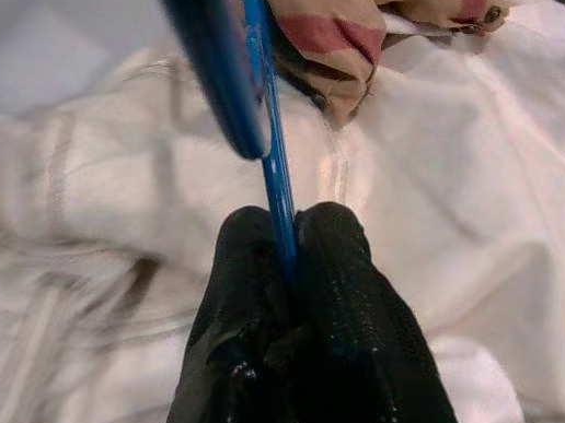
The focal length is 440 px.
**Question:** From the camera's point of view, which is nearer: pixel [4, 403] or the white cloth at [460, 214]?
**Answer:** Pixel [4, 403].

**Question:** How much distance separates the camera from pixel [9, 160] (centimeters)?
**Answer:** Roughly 11.6 cm.

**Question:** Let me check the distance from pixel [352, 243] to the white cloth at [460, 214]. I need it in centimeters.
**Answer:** Roughly 13.5 cm.

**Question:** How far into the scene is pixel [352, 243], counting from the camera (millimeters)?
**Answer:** Roughly 77 mm.

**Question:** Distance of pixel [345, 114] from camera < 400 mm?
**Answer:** Yes.

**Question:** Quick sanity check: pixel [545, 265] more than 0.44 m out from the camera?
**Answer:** No.

